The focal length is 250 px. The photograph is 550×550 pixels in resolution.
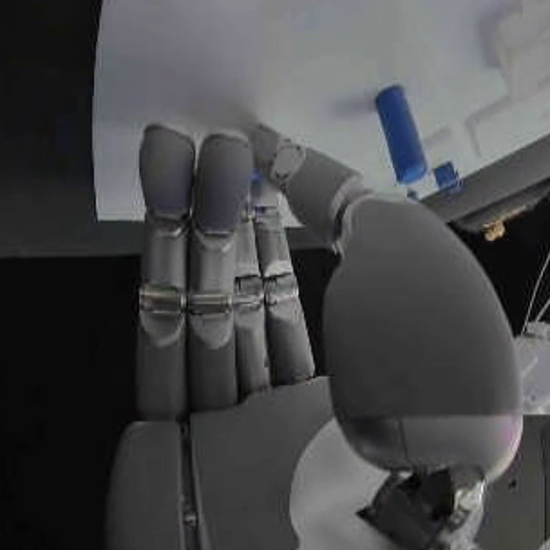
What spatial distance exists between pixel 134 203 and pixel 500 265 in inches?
130.89

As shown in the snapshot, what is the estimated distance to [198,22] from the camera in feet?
0.203

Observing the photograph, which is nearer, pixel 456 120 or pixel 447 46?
pixel 447 46

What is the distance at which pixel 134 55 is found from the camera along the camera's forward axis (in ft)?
0.215

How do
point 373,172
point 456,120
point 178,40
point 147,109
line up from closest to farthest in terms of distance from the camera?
point 178,40, point 147,109, point 456,120, point 373,172

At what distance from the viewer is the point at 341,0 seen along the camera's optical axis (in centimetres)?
6.2

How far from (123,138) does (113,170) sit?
0.102 ft

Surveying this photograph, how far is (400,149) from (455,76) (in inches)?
2.76

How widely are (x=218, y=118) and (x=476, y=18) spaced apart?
0.454ft

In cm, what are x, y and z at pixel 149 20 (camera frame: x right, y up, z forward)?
(-4.4, 6.3, 5.6)

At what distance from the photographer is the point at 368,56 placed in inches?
3.44

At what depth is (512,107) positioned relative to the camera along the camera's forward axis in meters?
0.116

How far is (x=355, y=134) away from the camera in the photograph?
145 millimetres

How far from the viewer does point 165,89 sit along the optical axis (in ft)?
0.277

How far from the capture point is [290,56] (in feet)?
0.275

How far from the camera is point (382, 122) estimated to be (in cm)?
10.2

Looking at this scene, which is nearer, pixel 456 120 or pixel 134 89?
pixel 134 89

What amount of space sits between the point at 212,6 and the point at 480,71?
6.13 inches

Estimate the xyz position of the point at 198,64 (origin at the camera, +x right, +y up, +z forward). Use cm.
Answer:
(-3.3, 6.4, 7.9)

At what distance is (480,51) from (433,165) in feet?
0.463

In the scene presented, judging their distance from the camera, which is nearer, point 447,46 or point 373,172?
point 447,46

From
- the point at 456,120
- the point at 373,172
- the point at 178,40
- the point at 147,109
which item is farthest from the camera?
the point at 373,172

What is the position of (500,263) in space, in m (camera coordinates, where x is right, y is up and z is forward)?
(2.621, 0.032, 2.055)
